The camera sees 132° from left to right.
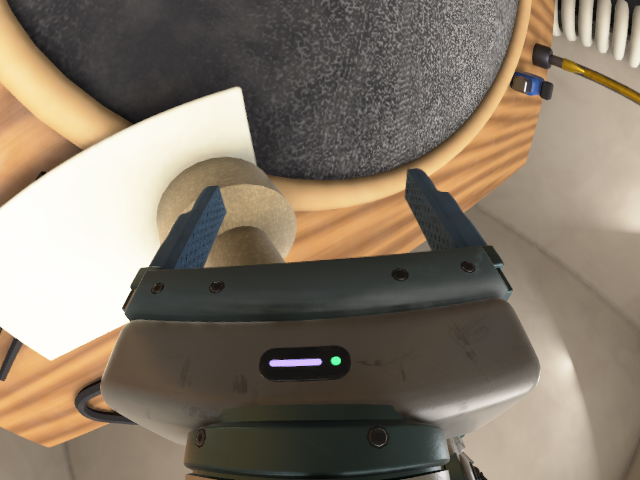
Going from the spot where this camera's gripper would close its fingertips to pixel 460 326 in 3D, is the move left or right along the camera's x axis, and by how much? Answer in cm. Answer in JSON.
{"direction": "right", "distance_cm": 3.6}

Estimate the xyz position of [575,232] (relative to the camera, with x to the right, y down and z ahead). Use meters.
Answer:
(2.220, -0.065, 1.701)

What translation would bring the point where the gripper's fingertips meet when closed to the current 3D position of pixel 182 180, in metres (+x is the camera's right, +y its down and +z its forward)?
(-0.104, -0.017, 0.037)

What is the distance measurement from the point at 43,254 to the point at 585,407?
2.48 meters

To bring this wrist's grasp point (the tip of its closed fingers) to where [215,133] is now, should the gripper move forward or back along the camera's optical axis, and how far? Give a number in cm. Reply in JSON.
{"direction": "forward", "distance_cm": 4.1}

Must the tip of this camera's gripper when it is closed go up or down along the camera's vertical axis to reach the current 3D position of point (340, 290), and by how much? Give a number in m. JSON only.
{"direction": "down", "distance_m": 0.042}

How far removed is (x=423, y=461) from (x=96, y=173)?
24.4cm

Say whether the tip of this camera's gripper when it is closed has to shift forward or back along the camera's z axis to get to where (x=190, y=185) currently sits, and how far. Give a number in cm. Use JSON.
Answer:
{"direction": "forward", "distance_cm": 2.9}

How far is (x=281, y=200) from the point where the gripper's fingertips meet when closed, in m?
0.06

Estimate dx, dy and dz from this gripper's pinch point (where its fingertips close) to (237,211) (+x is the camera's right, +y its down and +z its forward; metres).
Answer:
(-0.056, 0.009, 0.034)

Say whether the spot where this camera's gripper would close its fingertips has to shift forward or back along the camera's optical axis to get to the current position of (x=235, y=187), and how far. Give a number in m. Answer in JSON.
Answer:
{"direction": "forward", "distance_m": 0.027}

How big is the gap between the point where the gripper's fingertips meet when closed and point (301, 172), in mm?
178

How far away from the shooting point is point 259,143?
0.906ft

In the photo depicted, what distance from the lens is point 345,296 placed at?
0.07 metres

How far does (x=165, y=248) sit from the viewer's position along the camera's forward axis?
4.34 inches

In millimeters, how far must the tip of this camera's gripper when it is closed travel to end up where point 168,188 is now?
128

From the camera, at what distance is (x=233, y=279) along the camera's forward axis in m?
0.08

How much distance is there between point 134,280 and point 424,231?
132mm

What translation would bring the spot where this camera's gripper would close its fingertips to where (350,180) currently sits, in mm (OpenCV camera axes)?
(45, -51, 209)

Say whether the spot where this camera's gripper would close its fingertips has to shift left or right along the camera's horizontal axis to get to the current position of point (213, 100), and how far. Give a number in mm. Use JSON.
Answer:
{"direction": "left", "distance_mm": 77}
